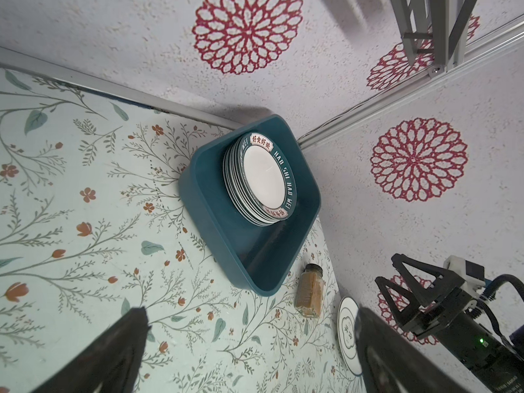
Please report the offset of the amber jar from the fingertips as a signed x, y, z triple in cm along the camera axes x right, y down, z forward.
(13.1, 16.2, 38.9)
